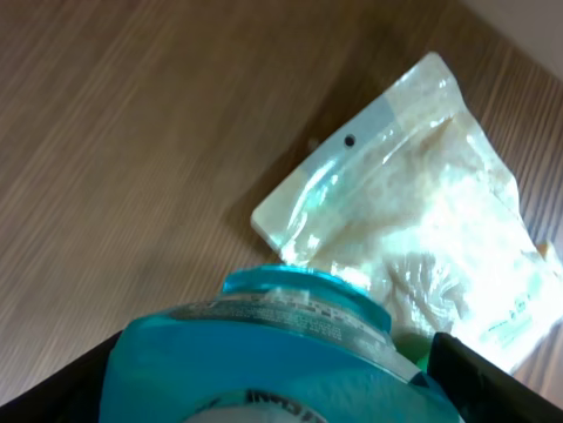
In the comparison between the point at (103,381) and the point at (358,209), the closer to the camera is the point at (103,381).
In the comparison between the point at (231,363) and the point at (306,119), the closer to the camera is the point at (231,363).
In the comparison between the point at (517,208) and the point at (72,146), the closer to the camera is the point at (72,146).
